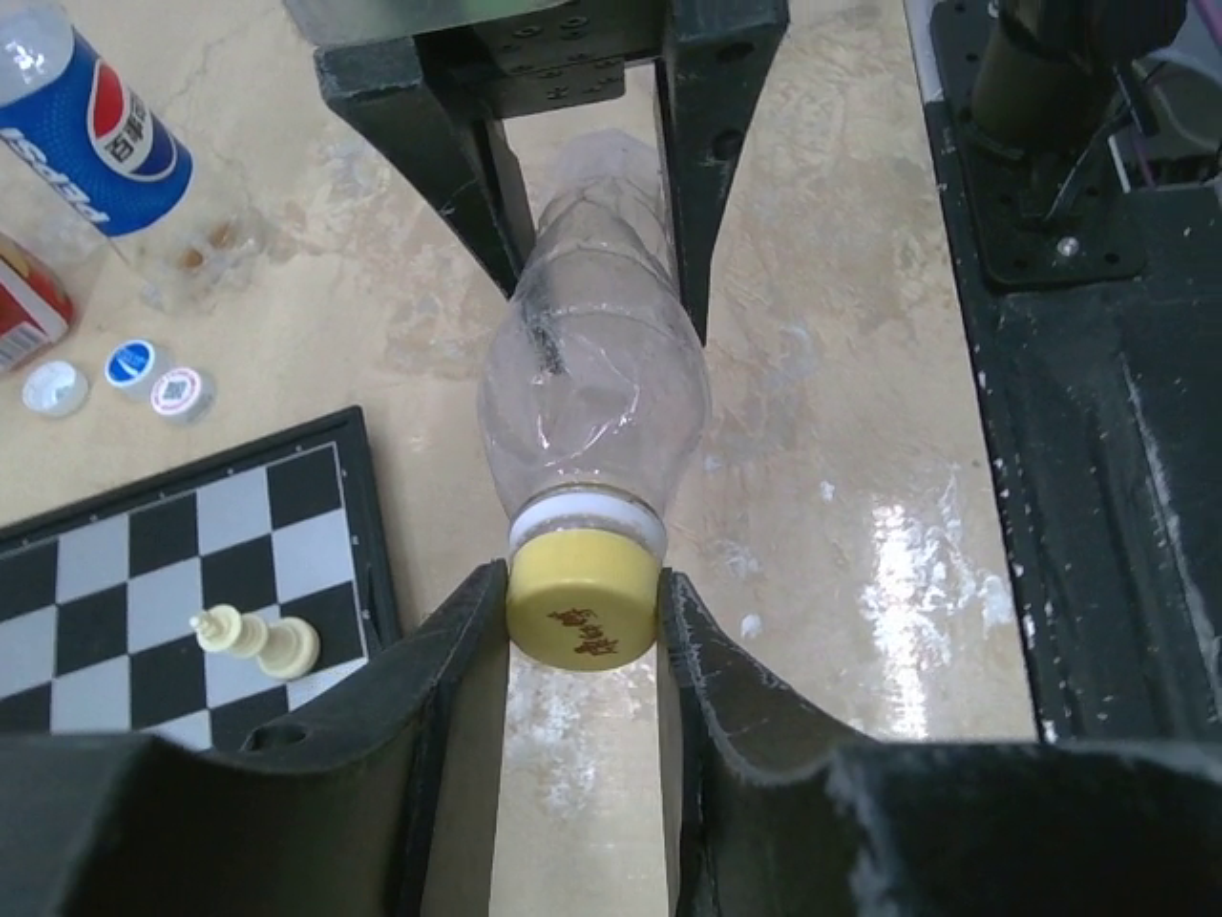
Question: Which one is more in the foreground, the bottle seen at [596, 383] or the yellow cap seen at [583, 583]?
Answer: the yellow cap

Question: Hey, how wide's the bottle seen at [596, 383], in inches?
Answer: 2.0 in

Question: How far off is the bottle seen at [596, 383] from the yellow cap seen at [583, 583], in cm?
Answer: 4.5 cm

